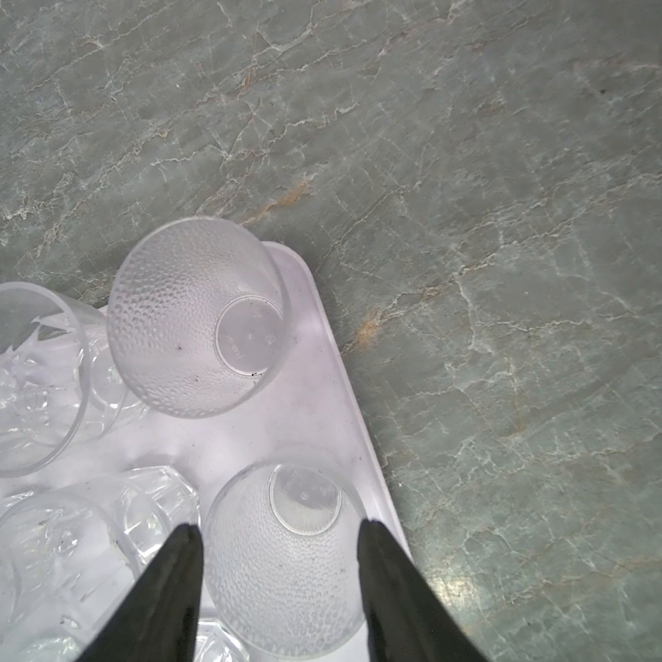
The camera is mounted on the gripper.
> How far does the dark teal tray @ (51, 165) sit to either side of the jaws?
There isn't a dark teal tray in this view.
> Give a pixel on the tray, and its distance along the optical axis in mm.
(332, 401), 231 mm
